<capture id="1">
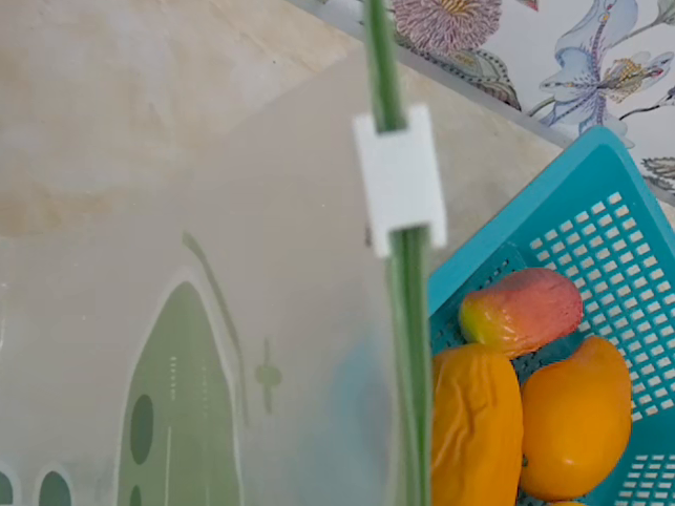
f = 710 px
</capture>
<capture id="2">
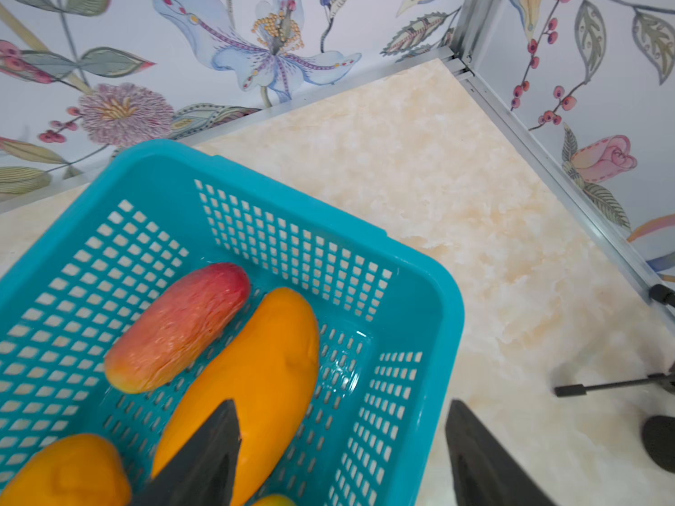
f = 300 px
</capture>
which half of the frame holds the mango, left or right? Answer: left
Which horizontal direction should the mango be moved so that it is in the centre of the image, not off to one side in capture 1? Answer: left
